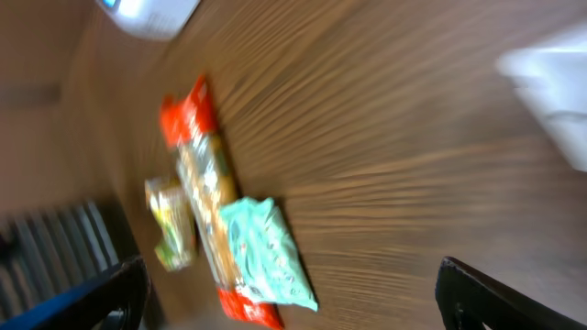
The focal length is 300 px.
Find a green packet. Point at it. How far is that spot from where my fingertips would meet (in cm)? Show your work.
Where the fingertips would meet: at (290, 272), depth: about 9.5 cm
Green packet: at (261, 244), depth: about 30.8 cm
Ahead = object depth - fingertip depth = 30.8 - 9.5 = 21.3 cm
Right of the fingertips: about -3.0 cm
Down from the fingertips: about 4.9 cm
Total distance = sqrt(ahead^2 + right^2 + down^2) = sqrt(21.3^2 + (-3.0)^2 + 4.9^2) = 22.1 cm
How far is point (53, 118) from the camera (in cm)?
85.3
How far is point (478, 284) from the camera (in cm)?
7.4
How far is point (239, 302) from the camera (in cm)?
36.3
